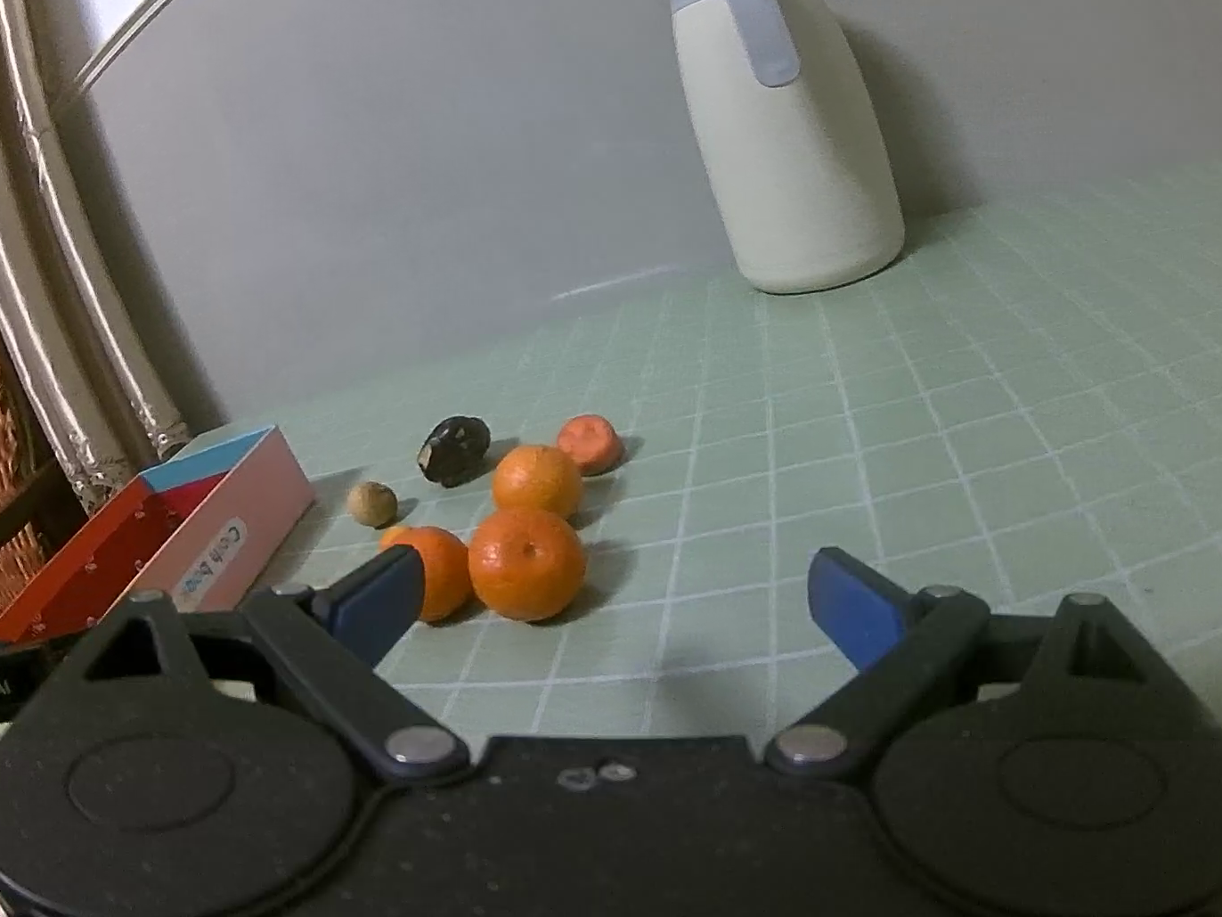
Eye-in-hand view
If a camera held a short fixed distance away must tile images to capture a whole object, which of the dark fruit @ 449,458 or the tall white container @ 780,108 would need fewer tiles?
the dark fruit
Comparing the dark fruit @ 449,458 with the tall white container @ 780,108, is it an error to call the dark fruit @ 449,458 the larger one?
yes
